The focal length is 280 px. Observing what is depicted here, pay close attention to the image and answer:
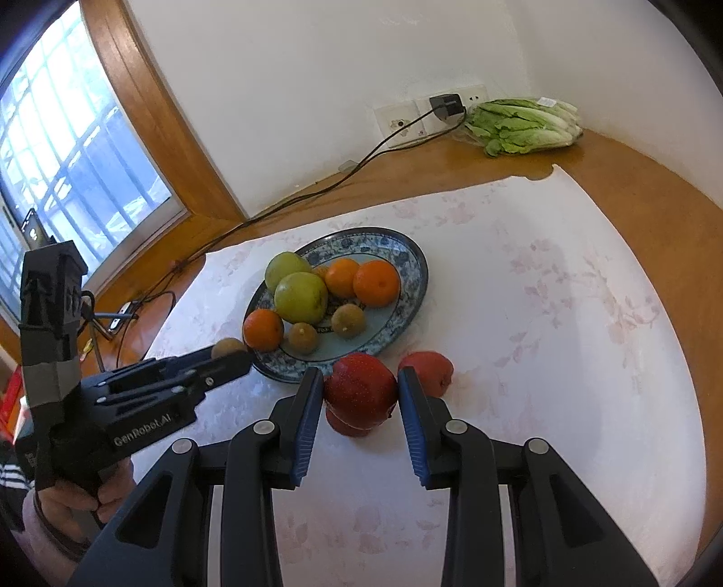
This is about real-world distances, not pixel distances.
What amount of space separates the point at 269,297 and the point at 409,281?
0.466 ft

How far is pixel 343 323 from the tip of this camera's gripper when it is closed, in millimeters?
73

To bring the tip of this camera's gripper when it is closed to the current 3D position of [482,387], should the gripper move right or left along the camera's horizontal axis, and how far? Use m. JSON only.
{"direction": "right", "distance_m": 0.071}

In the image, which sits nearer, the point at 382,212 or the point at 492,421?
the point at 492,421

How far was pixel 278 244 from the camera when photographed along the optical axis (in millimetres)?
377

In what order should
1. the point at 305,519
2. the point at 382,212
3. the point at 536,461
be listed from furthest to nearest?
1. the point at 382,212
2. the point at 305,519
3. the point at 536,461

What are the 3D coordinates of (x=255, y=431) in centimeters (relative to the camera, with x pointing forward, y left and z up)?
(7.2, 3.2, -3.8)

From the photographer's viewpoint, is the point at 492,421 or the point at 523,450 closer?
the point at 523,450

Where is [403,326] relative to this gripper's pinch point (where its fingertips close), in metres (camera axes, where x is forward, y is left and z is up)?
(0.055, -0.026, 0.022)

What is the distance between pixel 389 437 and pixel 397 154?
48.8 cm

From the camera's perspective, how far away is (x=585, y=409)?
0.111 meters

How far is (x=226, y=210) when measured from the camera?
49.4cm

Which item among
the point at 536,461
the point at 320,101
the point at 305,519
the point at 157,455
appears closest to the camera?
the point at 536,461

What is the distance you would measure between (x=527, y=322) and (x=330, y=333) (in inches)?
5.79

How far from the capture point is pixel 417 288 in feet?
0.673

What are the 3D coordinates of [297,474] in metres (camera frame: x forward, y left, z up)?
(0.065, 0.018, -0.047)

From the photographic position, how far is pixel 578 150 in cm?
29.6

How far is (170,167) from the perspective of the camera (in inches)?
15.65

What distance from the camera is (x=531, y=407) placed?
12.9 cm

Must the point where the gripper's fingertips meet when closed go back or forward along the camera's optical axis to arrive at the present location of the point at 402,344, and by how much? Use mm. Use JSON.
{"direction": "forward", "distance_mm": 64}

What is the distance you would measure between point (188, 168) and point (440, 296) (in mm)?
510

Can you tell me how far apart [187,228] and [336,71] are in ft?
1.422

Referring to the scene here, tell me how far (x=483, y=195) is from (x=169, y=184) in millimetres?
560

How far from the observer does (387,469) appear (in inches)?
5.49

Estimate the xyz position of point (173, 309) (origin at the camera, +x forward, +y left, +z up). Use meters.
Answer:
(0.379, 0.306, -0.008)

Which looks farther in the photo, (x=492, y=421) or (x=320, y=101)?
(x=320, y=101)

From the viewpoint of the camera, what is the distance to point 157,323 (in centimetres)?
39.2
